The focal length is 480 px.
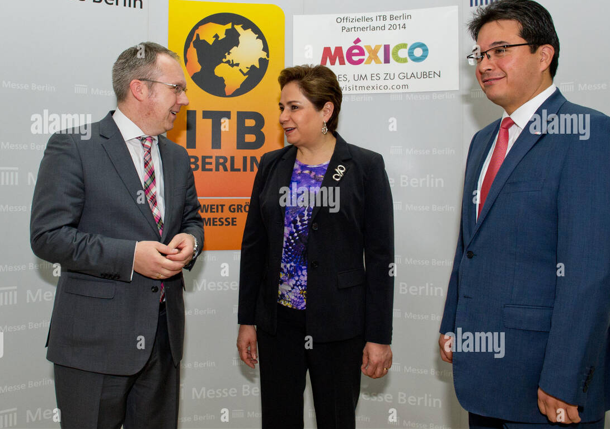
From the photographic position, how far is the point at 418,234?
331cm

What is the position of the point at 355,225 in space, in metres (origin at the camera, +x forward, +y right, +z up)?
(2.29, 0.24, -0.05)

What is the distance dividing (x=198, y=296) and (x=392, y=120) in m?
1.84

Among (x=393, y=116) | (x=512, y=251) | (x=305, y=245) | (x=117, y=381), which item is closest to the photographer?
(x=512, y=251)

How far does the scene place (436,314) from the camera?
10.7 feet

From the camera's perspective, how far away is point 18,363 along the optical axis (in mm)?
2838

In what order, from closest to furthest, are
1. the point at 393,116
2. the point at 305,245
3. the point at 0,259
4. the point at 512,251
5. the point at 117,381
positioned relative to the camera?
the point at 512,251, the point at 117,381, the point at 305,245, the point at 0,259, the point at 393,116

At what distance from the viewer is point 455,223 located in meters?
3.23

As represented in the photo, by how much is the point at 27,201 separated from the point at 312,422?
2.38 meters

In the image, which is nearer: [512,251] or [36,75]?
[512,251]

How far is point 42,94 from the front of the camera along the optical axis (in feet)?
9.55

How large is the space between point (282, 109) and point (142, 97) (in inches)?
28.1

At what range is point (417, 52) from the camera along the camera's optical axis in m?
3.27

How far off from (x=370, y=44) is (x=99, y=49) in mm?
1797

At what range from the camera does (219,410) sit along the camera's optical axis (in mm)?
3334

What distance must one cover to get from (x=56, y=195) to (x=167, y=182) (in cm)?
46

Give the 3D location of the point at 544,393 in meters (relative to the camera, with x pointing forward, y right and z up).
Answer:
(1.46, 0.74, -0.55)

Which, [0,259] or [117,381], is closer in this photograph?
[117,381]

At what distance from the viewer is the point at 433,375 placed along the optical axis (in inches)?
128

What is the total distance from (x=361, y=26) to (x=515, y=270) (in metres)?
2.33

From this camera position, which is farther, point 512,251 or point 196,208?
point 196,208

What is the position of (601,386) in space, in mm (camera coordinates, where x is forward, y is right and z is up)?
(1519, 956, -556)

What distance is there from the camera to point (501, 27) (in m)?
1.78
